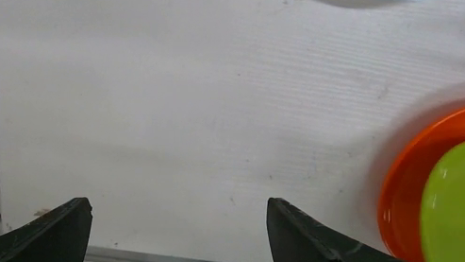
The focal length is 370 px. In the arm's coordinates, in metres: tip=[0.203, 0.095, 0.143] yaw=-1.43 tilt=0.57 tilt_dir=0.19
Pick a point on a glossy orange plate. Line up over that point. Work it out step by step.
Glossy orange plate: at (398, 216)
Going straight down, the gripper lands at: (189, 129)
Error right in the picture ≈ 0.164 m
Error up in the picture ≈ -0.069 m
Picture right, in the arm's axes = (cos(yaw), sin(yaw)) = (cos(-1.43), sin(-1.43)) = (0.140, -0.990)
Picture up, in the arm's axes = (-sin(yaw), cos(yaw)) = (0.990, 0.140)
Move = error right * picture right + error up * picture up = 0.164 * (0.140, -0.990) + (-0.069) * (0.990, 0.140) = (-0.045, -0.172) m
Goal = tip + move = (0.203, 0.095) + (-0.045, -0.172) = (0.158, -0.077) m
Length of the move = sqrt((-0.045)^2 + (-0.172)^2) = 0.178 m
Already lined up (within 0.02 m)? 0.178 >= 0.02, so no
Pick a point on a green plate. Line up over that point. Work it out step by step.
Green plate: at (455, 209)
Going straight down, the gripper lands at: (189, 129)
Error right in the picture ≈ 0.205 m
Error up in the picture ≈ -0.061 m
Picture right, in the arm's axes = (cos(yaw), sin(yaw)) = (cos(-1.43), sin(-1.43)) = (0.140, -0.990)
Picture up, in the arm's axes = (-sin(yaw), cos(yaw)) = (0.990, 0.140)
Move = error right * picture right + error up * picture up = 0.205 * (0.140, -0.990) + (-0.061) * (0.990, 0.140) = (-0.032, -0.211) m
Goal = tip + move = (0.203, 0.095) + (-0.032, -0.211) = (0.171, -0.116) m
Length of the move = sqrt((-0.032)^2 + (-0.211)^2) = 0.213 m
Already lined up (within 0.02 m)? 0.213 >= 0.02, so no
